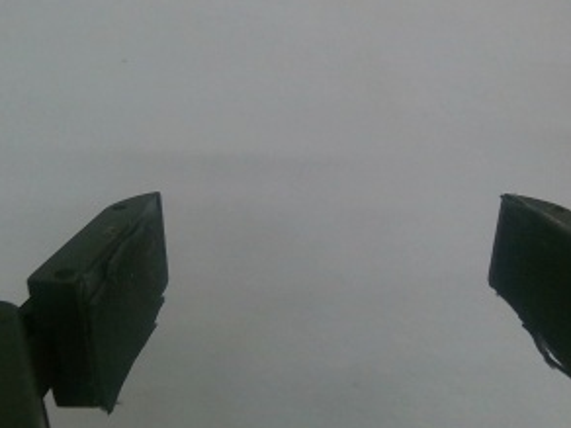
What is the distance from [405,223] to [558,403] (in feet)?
0.259

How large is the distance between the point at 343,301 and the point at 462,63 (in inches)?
7.06

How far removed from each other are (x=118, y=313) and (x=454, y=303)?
0.124 meters

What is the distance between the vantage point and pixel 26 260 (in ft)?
0.448

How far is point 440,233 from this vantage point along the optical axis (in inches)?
6.79

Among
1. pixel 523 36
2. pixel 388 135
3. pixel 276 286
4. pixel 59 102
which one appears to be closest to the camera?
pixel 276 286

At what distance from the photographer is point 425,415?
0.424 feet

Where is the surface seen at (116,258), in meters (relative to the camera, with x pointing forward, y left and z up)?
(0.067, 0.027, -0.007)

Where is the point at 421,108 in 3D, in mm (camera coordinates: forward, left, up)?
(218, -70, 54)

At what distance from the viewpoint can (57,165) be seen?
0.524 ft

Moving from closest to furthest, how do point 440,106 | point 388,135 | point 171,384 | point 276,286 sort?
1. point 171,384
2. point 276,286
3. point 388,135
4. point 440,106

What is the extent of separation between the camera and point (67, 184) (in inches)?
6.13

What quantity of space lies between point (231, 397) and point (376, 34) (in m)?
0.217

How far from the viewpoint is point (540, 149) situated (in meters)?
0.216

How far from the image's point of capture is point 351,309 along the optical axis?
14.6 centimetres

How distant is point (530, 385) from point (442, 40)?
0.672 ft

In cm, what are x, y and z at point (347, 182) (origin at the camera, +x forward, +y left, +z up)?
(18.0, -2.6, 1.3)

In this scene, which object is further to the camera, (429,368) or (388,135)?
(388,135)

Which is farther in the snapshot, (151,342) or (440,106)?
(440,106)

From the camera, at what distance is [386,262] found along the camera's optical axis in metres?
0.160

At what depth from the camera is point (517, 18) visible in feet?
0.973

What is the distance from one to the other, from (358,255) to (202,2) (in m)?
0.172

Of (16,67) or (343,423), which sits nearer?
(343,423)
